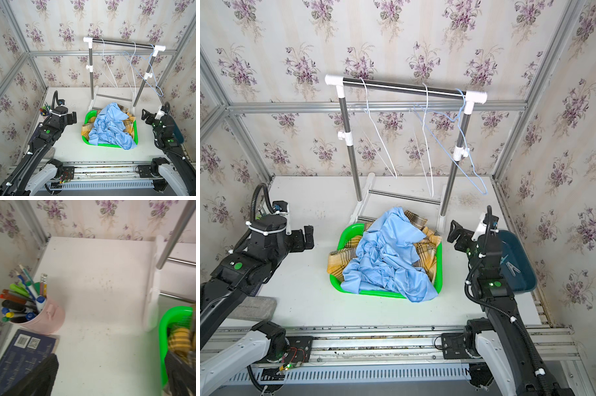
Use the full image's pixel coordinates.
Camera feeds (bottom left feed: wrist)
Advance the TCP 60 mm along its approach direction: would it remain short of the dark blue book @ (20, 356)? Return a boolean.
True
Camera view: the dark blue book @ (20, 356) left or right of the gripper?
left
